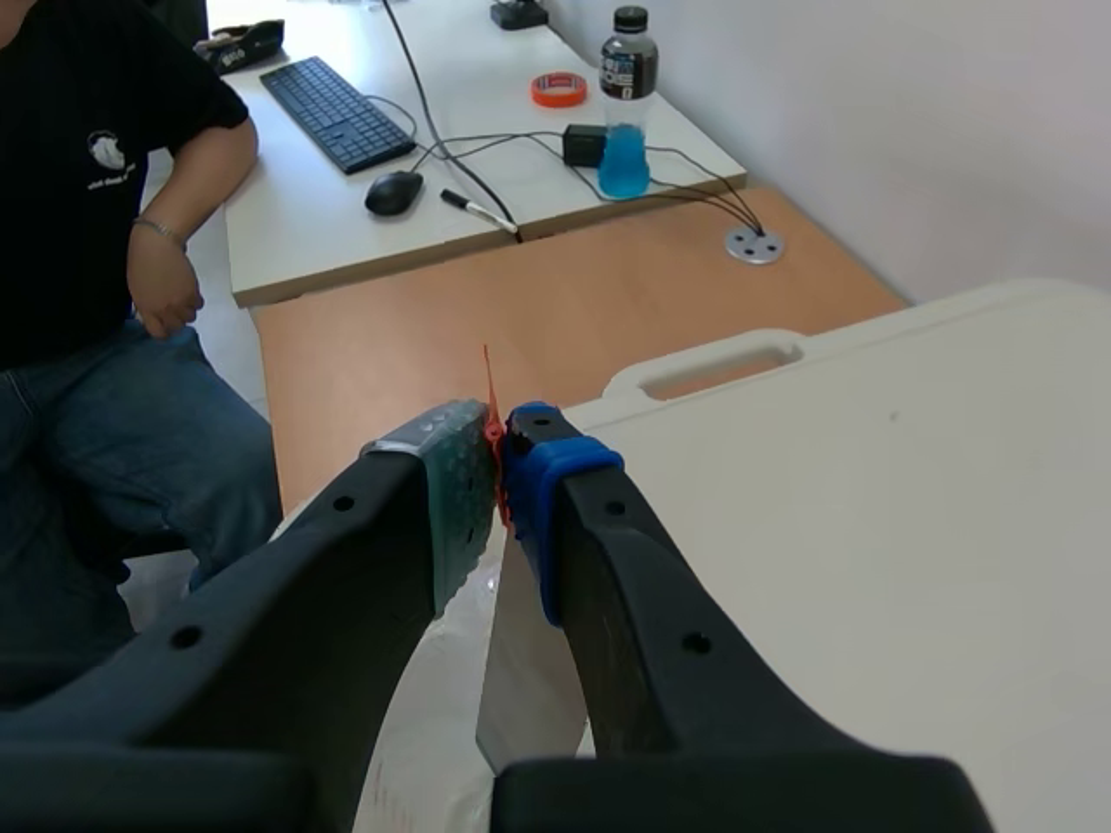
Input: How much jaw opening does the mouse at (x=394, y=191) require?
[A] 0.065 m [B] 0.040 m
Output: A
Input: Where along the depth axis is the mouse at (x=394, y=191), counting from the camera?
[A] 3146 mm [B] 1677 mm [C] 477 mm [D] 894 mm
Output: D
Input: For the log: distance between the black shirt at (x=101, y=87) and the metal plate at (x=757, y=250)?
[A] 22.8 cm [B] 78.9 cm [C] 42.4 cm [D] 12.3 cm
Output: B
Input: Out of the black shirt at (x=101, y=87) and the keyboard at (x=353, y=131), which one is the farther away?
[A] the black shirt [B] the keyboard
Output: B
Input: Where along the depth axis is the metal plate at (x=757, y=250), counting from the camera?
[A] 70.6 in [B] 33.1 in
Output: B
